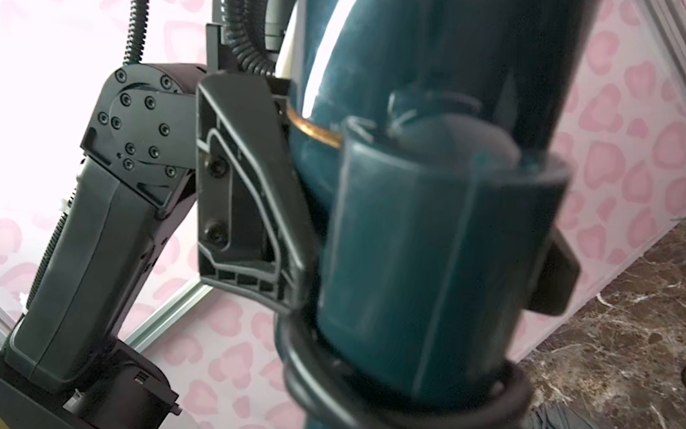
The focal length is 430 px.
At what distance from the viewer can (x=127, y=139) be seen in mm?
261

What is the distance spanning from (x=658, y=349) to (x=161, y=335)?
0.67 metres

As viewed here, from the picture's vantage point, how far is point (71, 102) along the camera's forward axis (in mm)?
612

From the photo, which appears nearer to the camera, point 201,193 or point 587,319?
point 201,193

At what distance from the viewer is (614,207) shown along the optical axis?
73.3 cm

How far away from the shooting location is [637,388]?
0.49m

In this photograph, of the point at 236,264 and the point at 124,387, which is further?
the point at 124,387

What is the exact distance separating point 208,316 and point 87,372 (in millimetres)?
354

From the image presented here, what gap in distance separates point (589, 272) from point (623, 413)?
30.8cm

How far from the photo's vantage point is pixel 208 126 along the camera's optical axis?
0.445 ft

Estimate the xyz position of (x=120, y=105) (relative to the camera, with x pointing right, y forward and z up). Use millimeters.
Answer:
(-130, 258, 58)

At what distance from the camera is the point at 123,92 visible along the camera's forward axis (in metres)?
0.26

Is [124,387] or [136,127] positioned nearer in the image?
[136,127]

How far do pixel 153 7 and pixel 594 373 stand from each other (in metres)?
0.74

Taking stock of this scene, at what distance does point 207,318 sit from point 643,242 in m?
0.74

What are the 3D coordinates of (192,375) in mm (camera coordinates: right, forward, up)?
(-241, 661, -240)

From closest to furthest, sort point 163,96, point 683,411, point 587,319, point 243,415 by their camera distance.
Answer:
1. point 163,96
2. point 683,411
3. point 587,319
4. point 243,415

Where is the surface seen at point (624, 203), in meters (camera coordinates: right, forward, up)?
(0.467, 0.735, 0.014)

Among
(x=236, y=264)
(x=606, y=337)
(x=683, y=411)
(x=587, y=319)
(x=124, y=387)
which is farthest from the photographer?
(x=587, y=319)

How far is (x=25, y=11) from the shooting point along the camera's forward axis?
0.60m

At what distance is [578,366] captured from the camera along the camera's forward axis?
1.852ft

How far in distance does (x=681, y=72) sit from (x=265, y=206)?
0.84 meters

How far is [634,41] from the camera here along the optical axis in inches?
27.97
